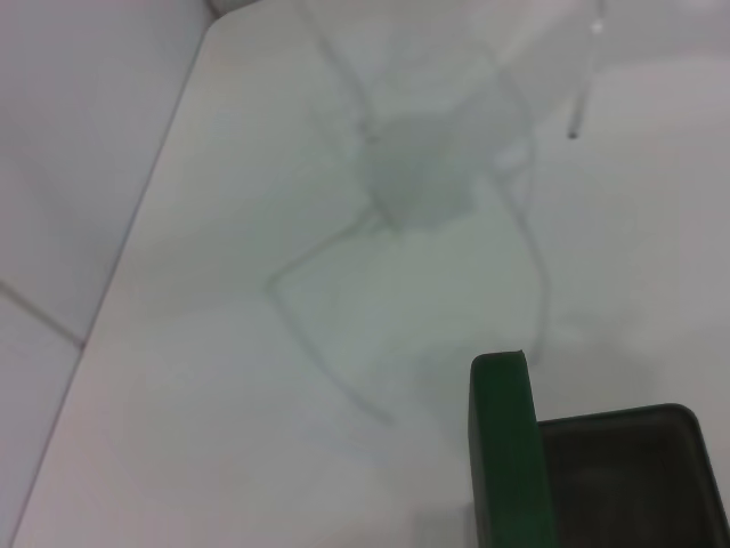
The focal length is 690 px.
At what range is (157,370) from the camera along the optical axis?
0.44 m

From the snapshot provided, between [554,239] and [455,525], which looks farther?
[554,239]

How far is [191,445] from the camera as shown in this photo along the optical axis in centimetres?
39.3

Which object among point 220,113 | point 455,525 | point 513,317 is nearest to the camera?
point 455,525

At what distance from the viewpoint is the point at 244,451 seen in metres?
0.38

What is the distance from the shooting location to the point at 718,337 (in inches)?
12.04

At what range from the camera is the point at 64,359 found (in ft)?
1.51

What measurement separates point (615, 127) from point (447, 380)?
0.587ft

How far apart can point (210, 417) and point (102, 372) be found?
0.340 feet

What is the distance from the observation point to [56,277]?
1.515 ft

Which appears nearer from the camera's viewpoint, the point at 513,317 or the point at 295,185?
the point at 513,317

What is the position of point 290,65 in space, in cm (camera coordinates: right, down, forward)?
(-5.6, -17.7, 58.6)

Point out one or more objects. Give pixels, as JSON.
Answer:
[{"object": "clear glasses", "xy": [424, 174]}]

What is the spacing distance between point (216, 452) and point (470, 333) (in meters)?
0.15

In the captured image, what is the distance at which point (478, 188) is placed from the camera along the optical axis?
0.42 metres

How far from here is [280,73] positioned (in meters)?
0.59

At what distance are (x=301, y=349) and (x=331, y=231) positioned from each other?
0.09m

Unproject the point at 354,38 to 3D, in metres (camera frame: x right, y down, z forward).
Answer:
(-0.003, -0.195, 0.570)
